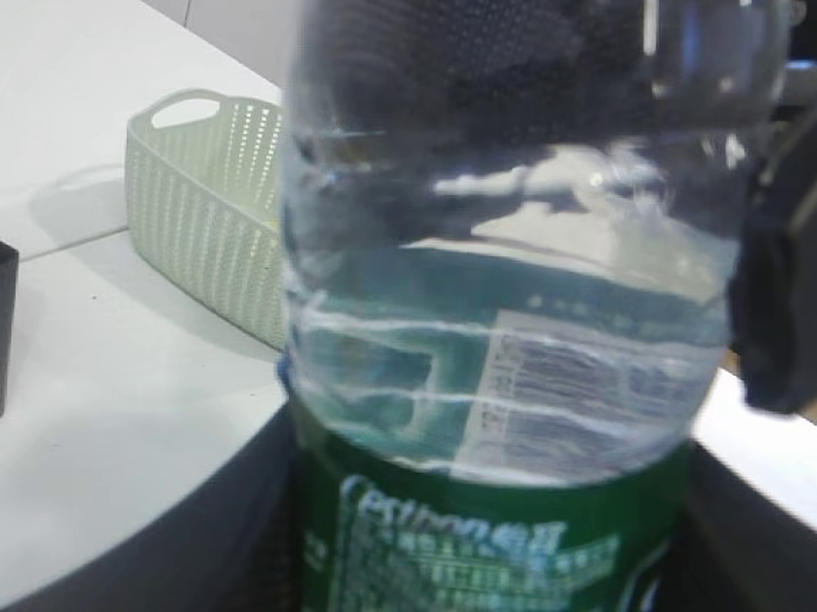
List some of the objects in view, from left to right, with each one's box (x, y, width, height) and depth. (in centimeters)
black object: [0, 242, 19, 174], 31.0 cm
light green plastic basket: [125, 90, 160, 257], 42.9 cm

